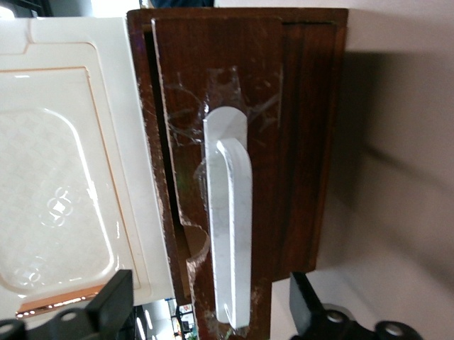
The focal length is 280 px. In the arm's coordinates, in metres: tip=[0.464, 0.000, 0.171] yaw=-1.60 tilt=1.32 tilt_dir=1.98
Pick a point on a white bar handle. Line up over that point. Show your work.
White bar handle: at (230, 227)
Spot straight below the gripper: (441, 205)
Error right in the image ≈ -0.024 m
Error up in the image ≈ 0.000 m
Image right, in the arm's axes = (cos(yaw), sin(yaw)) = (cos(-1.60), sin(-1.60)) = (-0.029, -1.000)
Image up, in the arm's axes = (-sin(yaw), cos(yaw)) = (1.000, -0.029)
Move = error right · image right + error up · image up = -0.024 · (-0.029, -1.000) + 0.000 · (1.000, -0.029) = (0.001, 0.024) m
Goal = tip + move = (0.464, 0.000) + (0.001, 0.024) = (0.465, 0.024) m
Distance to move = √(0.001² + 0.024²) = 0.024 m
Already lined up (within 0.02 m)? 0.024 ≥ 0.02, so no
